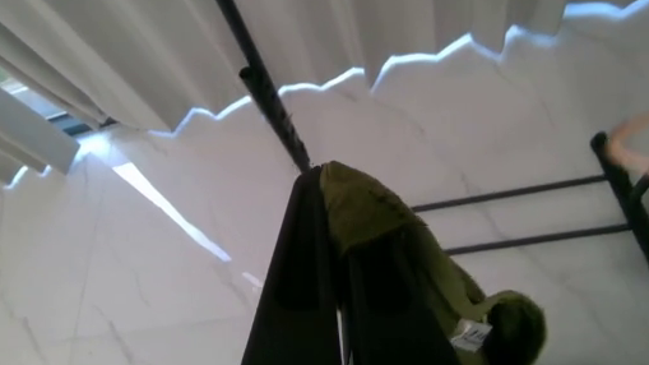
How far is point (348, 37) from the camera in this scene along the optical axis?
4.473ft

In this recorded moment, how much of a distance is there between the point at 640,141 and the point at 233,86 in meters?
1.256

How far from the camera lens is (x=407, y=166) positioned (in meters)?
1.329

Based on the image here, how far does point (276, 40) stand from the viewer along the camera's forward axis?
1.386 metres

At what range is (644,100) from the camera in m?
1.247

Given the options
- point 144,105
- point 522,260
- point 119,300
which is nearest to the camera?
point 522,260

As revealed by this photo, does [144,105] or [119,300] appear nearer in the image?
[119,300]

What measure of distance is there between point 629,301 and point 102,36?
1.613 m

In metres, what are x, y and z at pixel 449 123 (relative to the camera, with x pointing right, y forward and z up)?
(0.399, 1.363, 0.189)

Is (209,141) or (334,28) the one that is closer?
(334,28)

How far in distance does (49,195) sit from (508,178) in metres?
1.743

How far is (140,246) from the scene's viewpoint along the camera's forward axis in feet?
4.685

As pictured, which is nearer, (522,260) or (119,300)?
(522,260)

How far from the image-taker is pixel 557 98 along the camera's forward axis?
1.313 m

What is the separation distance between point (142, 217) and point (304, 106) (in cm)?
73.1

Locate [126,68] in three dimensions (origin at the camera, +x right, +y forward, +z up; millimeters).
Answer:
(-676, 1371, 391)

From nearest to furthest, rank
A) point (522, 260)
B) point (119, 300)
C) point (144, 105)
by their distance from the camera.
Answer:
point (522, 260)
point (119, 300)
point (144, 105)

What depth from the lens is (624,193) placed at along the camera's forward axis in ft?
3.635

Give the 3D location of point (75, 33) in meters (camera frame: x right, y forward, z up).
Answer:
(-0.762, 1.213, 0.457)

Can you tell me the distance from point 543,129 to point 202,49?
1.097 meters

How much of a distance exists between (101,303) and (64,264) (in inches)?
10.30

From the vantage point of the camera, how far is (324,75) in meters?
1.521

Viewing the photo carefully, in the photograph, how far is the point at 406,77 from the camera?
1487 millimetres
